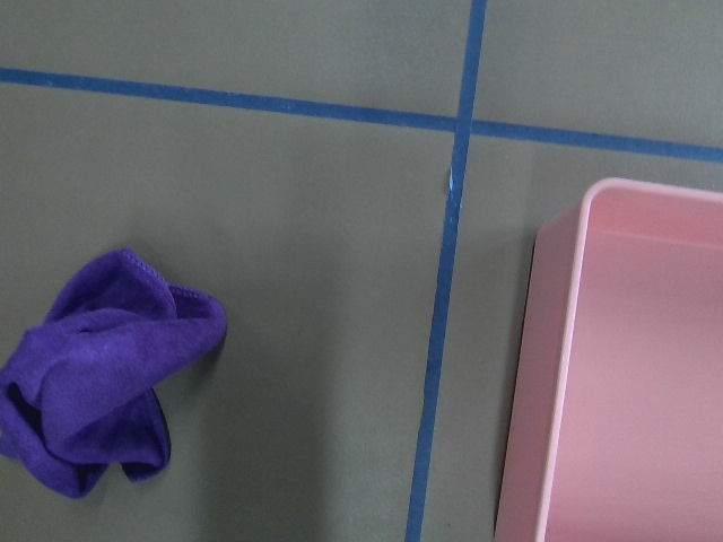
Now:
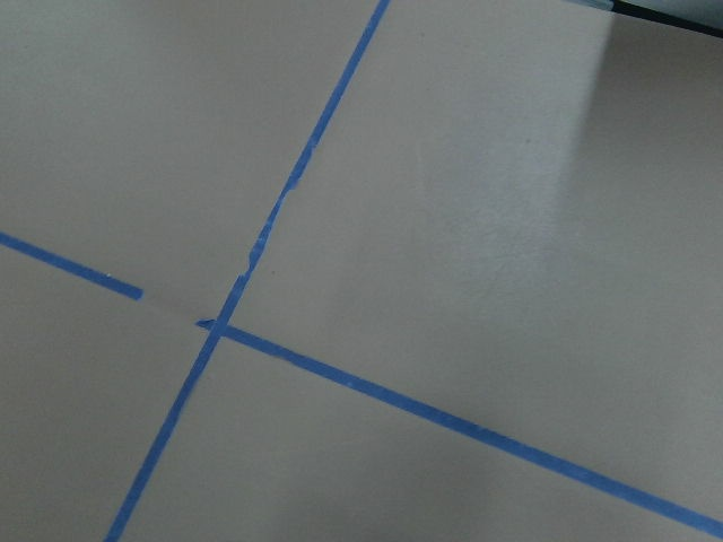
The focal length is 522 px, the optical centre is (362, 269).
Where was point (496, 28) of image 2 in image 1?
out of view
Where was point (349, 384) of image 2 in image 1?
[51, 84]
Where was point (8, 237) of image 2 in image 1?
out of view
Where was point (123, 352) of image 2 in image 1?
out of view
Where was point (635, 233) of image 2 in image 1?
out of view
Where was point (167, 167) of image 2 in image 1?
out of view
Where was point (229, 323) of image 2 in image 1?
out of view
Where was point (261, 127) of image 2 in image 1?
out of view
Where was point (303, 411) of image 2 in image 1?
[13, 123]
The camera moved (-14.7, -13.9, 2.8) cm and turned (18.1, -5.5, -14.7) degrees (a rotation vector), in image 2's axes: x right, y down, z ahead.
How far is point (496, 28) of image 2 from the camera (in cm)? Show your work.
Match in image 1: out of view, so can't triangulate
Depth ≈ 47.9 cm
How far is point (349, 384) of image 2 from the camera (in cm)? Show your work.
Match in image 1: (51, 84)
Lens distortion: small
With the camera's turn undone = (51, 84) rotated by (-18.1, 5.5, 14.7) degrees = (165, 202)
Disparity in x = 165 - 349 = -184 px
Pixels from centre = 165 - 362 = -197 px
Depth = (focal length · move right - pixels from centre · move ahead) / disparity = (522 · (-14.7) - (-197) · 2.8) / (-184) = (-7673.4 - (-551.6)) / (-184) = -7121.8 / (-184) = 38.7 cm
